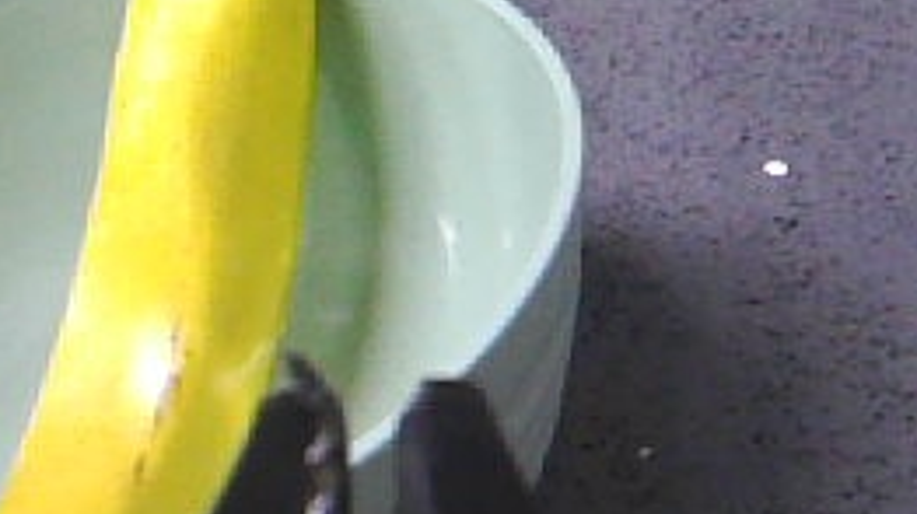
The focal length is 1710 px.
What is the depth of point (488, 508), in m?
0.094
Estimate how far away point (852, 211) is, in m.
0.406
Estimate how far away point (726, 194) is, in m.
0.423
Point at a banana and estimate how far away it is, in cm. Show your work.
Pixel: (173, 323)
Endpoints: (84, 232), (290, 302)
Size in the image = √((290 − 84)² + (302 − 232)²) = 218 px
Real size ≈ 4.4 cm
Distance from the camera = focal length × real size / size in the image = 1710 × 4.4 / 218 = 34.5 cm
